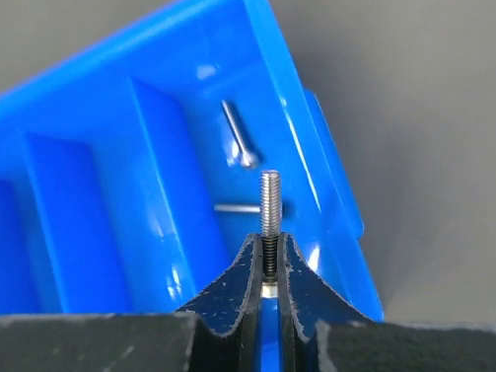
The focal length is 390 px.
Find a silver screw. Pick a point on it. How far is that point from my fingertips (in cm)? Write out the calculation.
Where the fingertips would meet: at (272, 242), depth ~ 14.9 cm
Silver screw: at (269, 177), depth ~ 15.2 cm
Ahead = object depth - fingertip depth = 15.2 - 14.9 = 0.3 cm
Right of the fingertips ~ -0.1 cm
Down from the fingertips ~ -2.5 cm
Straight-line distance = sqrt(ahead**2 + right**2 + down**2) = sqrt(0.3**2 + (-0.1)**2 + (-2.5)**2) = 2.5 cm
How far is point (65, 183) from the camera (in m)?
0.258
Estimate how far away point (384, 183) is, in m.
0.241
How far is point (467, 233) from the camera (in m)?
0.227
